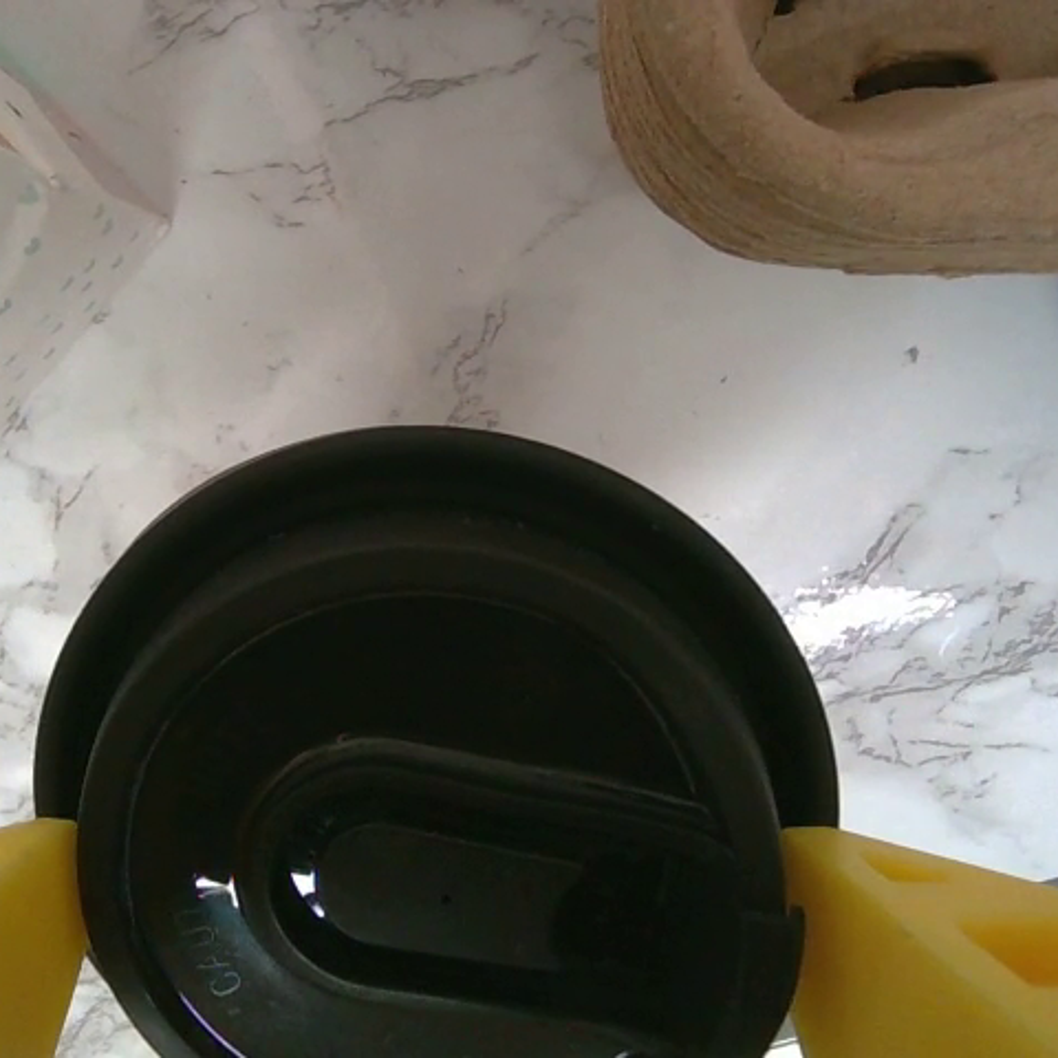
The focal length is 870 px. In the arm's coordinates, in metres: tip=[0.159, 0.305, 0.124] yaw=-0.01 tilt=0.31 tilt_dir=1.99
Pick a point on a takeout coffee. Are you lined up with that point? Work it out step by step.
Takeout coffee: pixel (426, 686)
Going straight down, the gripper lands at: (429, 866)
Offset right in the image: about 0.000 m
Offset up in the image: about 0.022 m
Image right, in the arm's axes = (cos(yaw), sin(yaw)) = (cos(-0.01), sin(-0.01)) = (1.000, -0.010)
Image up, in the arm's axes = (-sin(yaw), cos(yaw)) = (0.010, 1.000)
Move = offset right * image right + offset up * image up = 0.000 * (1.000, -0.010) + 0.022 * (0.010, 1.000) = (0.000, 0.022) m
Goal = tip + move = (0.159, 0.305) + (0.000, 0.022) = (0.159, 0.327) m
Distance to move = sqrt(0.000^2 + 0.022^2) = 0.022 m
Lined up (within 0.02 m)? 0.022 >= 0.02, so no
